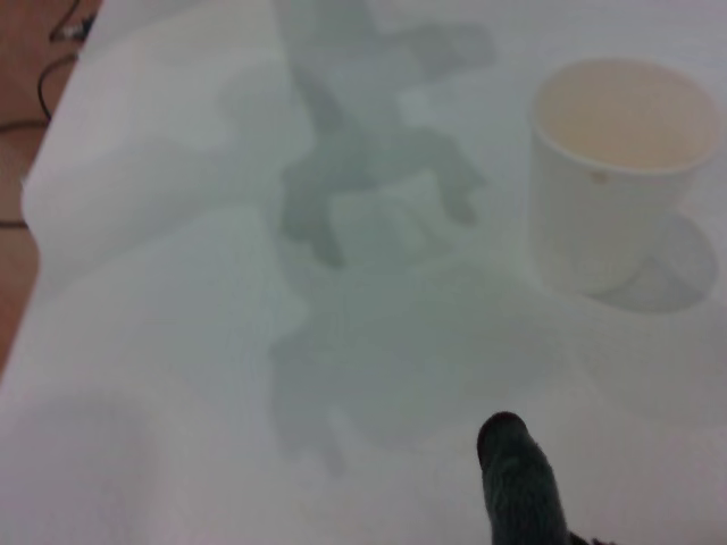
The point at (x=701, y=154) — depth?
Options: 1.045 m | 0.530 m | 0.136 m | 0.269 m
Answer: 0.269 m
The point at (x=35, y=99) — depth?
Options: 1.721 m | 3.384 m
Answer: 1.721 m
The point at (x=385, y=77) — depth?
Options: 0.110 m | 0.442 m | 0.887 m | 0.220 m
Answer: 0.442 m
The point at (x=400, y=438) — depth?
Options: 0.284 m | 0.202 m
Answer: 0.284 m
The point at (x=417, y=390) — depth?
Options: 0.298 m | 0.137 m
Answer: 0.298 m
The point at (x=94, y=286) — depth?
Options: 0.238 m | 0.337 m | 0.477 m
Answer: 0.337 m
